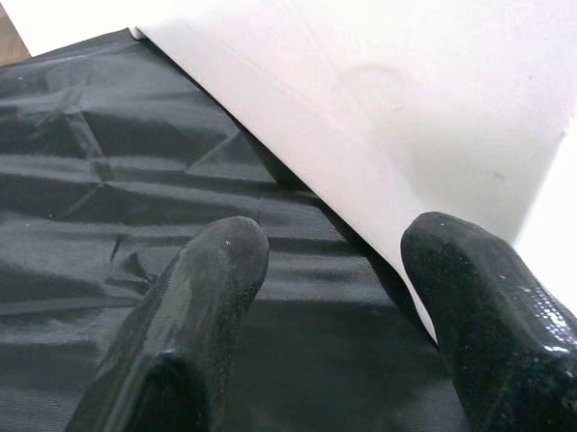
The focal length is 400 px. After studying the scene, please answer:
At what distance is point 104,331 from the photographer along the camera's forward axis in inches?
7.07

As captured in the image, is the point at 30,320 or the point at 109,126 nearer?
the point at 30,320

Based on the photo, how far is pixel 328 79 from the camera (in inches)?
6.08

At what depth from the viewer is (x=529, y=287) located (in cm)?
6.2

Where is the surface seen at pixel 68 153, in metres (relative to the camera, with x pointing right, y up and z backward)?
(-0.160, 0.046, -0.287)

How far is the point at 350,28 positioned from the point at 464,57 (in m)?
0.046

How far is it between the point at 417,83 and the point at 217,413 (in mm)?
100

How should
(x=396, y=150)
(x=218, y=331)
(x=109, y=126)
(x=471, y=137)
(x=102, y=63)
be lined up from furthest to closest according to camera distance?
(x=102, y=63) → (x=109, y=126) → (x=396, y=150) → (x=471, y=137) → (x=218, y=331)

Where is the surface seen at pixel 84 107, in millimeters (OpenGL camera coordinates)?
(-171, 91, -330)

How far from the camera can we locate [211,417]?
67 millimetres

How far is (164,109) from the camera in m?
0.312

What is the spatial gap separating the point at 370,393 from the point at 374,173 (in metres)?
0.084

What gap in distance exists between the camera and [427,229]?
90 millimetres

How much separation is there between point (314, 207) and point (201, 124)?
12.3 cm

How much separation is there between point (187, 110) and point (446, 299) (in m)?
0.272

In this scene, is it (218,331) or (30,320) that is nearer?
(218,331)

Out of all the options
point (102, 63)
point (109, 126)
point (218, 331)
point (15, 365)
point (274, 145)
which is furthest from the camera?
point (102, 63)

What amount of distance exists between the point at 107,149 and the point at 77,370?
0.549ft

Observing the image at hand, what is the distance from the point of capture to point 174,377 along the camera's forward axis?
0.188ft

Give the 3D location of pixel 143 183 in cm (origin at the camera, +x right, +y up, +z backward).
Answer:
(-9.3, 2.1, -25.5)

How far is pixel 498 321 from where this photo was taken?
6.1 cm

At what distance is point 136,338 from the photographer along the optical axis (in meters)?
0.060

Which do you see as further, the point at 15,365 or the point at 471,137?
the point at 15,365
